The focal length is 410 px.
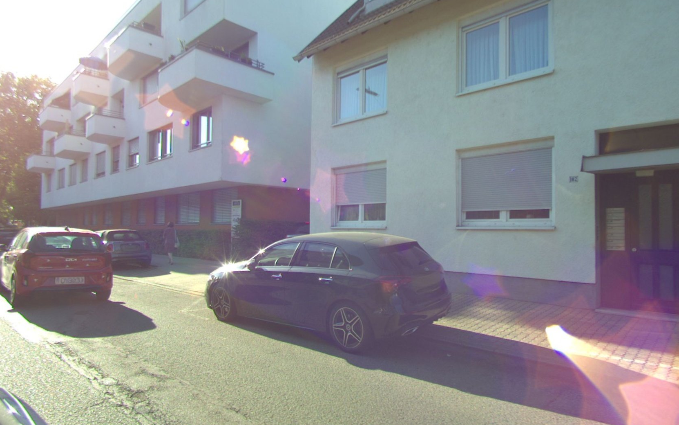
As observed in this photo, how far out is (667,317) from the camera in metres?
6.16

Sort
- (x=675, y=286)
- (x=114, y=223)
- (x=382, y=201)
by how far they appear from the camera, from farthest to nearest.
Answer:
(x=114, y=223) → (x=382, y=201) → (x=675, y=286)

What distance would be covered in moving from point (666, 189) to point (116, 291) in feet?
31.9

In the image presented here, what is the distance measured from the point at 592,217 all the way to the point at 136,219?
2555cm

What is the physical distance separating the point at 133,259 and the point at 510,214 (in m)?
13.4

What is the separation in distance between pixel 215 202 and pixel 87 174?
14.9 m

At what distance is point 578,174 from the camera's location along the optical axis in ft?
22.5

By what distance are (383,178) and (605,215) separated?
4.77 m

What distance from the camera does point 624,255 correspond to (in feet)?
21.7

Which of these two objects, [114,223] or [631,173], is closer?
[631,173]

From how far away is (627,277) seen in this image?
6.56m

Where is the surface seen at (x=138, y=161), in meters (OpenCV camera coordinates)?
(-10.48, -2.57, 21.61)

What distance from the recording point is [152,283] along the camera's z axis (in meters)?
13.4

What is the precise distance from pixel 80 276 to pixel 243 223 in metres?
9.48

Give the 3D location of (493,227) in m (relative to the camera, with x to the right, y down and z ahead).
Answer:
(3.12, 0.29, 8.14)

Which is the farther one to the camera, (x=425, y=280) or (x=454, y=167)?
(x=454, y=167)

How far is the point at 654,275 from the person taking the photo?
20.6 ft

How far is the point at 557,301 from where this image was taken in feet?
23.1

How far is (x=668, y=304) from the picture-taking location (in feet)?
20.3

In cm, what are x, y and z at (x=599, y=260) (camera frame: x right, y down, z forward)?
(433, 77, 663)

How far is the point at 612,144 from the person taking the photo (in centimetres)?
676

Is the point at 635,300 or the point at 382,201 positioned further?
the point at 382,201

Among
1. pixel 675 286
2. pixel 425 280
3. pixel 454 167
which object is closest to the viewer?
pixel 425 280
